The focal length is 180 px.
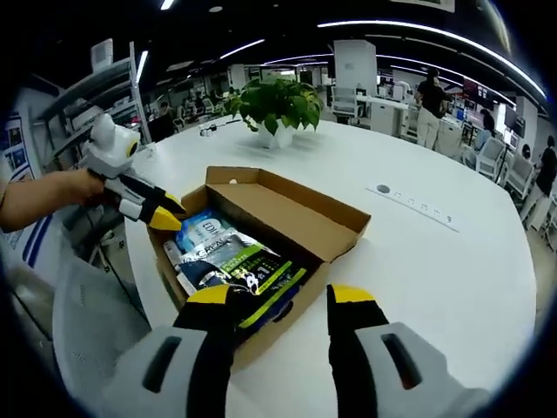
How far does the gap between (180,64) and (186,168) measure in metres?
6.239

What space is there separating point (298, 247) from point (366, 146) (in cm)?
64.9

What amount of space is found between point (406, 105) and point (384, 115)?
1.866ft

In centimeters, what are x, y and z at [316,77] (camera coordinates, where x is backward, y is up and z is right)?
(-485.0, 418.2, 121.2)

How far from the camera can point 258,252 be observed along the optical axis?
0.255 meters

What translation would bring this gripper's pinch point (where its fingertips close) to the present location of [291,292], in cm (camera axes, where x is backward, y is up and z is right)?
(-7.0, -4.5, 0.3)

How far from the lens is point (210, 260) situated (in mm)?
242

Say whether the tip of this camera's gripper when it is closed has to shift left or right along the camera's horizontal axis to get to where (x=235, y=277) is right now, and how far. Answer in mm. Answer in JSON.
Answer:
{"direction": "left", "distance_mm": 66}

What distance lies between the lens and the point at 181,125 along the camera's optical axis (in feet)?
14.942

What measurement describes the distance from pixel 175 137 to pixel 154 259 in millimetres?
1328

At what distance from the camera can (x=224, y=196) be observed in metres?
0.321

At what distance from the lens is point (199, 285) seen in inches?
8.08

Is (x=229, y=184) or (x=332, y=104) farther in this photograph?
(x=332, y=104)

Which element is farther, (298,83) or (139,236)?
(298,83)

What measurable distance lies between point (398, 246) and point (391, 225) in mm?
56

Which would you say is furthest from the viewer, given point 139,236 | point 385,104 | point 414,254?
point 385,104

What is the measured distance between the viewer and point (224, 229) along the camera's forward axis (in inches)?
12.79

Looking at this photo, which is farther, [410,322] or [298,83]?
[298,83]

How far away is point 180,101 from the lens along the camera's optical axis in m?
4.883

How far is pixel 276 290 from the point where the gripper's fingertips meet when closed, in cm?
8.3

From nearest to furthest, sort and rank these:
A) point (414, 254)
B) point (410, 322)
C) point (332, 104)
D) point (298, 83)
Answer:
point (410, 322) < point (414, 254) < point (298, 83) < point (332, 104)

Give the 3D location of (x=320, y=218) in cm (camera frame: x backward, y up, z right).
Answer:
(-34.3, -2.3, 7.9)

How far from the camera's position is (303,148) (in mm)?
701

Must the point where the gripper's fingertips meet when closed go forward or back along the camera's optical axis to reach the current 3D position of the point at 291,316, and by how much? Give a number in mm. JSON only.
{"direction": "forward", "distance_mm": 54}

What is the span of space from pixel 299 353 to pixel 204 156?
807 millimetres

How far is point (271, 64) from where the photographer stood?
16.654ft

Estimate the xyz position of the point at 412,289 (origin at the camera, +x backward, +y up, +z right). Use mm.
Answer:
(-221, -138, 220)
